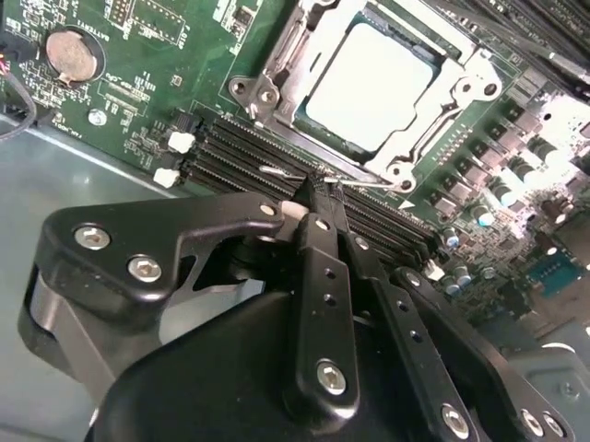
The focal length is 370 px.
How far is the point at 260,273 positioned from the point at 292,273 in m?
0.018

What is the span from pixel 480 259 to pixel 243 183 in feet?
0.473

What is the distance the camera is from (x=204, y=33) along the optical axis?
0.149 m

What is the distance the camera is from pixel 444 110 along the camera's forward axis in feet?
0.526

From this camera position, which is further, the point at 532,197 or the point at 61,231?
the point at 532,197

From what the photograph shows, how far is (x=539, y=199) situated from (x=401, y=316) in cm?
14.8

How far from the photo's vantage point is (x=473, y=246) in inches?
8.20

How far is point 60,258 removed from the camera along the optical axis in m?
0.064

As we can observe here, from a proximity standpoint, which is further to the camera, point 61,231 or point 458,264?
point 458,264

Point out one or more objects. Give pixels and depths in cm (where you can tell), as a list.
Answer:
- cpu [370,87]: 15.2 cm
- wire lever [273,170]

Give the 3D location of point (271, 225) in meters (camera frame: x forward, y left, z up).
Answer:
(0.106, 0.006, -0.002)

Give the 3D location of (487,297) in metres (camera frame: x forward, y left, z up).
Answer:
(0.232, -0.124, -0.050)

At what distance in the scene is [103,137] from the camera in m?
0.176

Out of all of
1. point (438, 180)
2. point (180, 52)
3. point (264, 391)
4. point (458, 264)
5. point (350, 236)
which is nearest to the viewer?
point (264, 391)

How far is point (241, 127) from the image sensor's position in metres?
0.171

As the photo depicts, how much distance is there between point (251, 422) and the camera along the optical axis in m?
0.057

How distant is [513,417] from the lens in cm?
7.7

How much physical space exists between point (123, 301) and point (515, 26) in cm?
16.9
